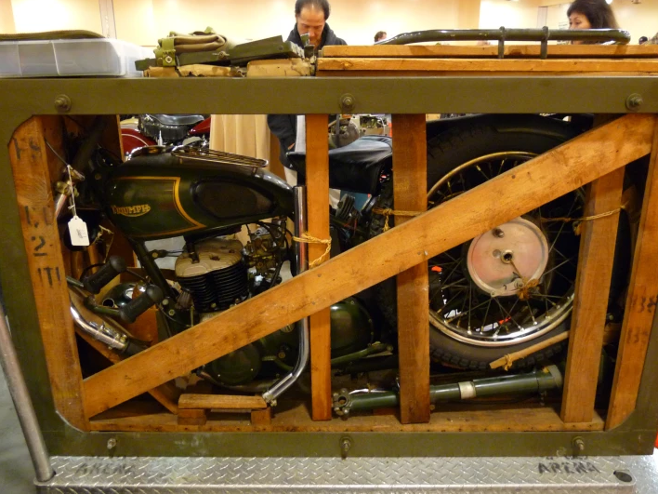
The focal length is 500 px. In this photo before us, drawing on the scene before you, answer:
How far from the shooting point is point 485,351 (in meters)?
1.69

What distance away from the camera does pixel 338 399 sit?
1.67 metres

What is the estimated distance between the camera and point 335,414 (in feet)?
5.57

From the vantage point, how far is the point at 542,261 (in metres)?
1.66

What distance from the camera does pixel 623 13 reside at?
8459mm

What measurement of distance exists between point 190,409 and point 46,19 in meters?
9.15

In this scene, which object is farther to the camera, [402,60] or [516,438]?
[516,438]

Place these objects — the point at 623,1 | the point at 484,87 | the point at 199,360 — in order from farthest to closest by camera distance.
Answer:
the point at 623,1, the point at 199,360, the point at 484,87

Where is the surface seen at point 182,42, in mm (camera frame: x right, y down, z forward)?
(-421, -589, 1438)

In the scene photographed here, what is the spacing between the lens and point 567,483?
4.93ft

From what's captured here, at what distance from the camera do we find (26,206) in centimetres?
143

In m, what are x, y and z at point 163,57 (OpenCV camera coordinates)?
(-0.46, -0.53, 1.39)

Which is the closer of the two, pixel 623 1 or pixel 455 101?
pixel 455 101

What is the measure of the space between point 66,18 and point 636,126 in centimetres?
930

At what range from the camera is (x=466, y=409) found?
5.65 feet

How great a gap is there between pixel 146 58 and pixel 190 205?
464 millimetres

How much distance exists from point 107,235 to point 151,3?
7.56 metres

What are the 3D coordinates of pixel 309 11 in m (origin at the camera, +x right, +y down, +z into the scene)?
(-0.12, -1.36, 2.88)

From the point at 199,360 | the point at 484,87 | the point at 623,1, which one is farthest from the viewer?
the point at 623,1

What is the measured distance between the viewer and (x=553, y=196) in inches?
55.8

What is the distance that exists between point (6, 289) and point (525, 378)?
1.67 m

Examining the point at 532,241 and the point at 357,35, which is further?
the point at 357,35

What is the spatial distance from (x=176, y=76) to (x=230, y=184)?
383mm
